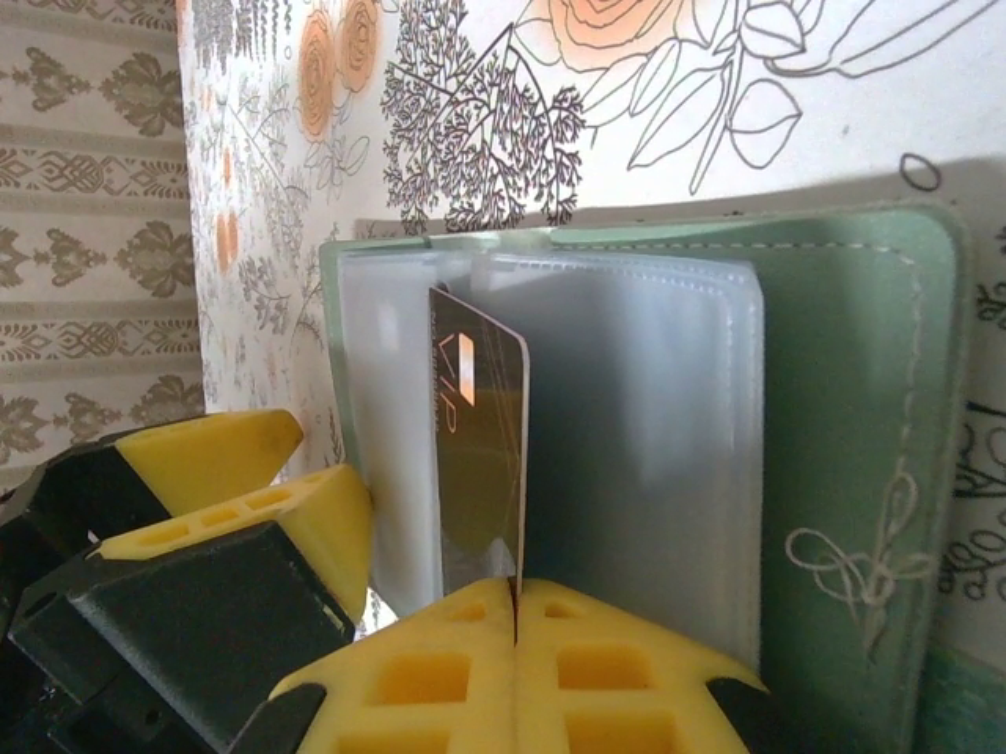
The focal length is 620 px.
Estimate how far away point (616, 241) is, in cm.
8.8
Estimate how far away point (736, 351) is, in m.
0.068
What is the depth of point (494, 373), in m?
0.099
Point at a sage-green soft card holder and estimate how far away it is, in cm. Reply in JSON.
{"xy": [865, 286], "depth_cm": 5.8}
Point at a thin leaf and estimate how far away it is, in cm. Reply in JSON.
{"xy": [605, 101], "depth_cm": 9.1}
